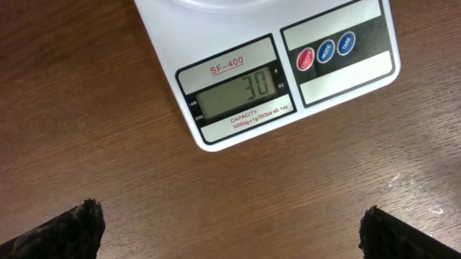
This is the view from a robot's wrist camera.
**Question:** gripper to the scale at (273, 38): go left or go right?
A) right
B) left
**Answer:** A

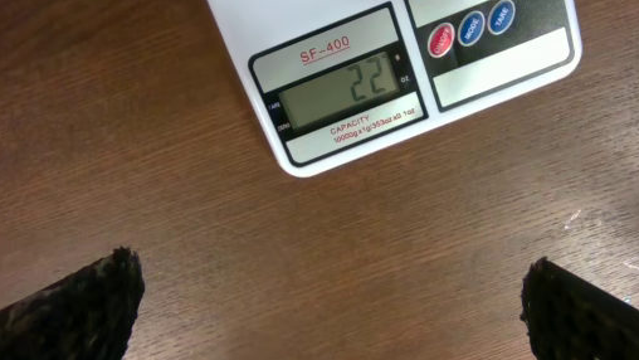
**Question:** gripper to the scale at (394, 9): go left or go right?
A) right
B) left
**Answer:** A

